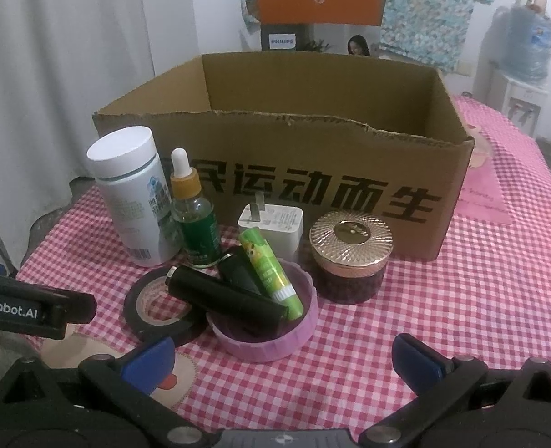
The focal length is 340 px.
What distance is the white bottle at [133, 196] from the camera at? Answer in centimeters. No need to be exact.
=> 22 cm.
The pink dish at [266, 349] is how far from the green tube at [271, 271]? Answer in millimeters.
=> 47 mm.
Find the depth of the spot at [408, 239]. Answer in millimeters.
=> 247 mm.
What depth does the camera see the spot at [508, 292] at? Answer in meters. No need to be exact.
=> 0.22 m.
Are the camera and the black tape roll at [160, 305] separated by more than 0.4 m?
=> No.
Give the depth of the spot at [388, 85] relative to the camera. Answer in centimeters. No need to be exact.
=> 36 cm.
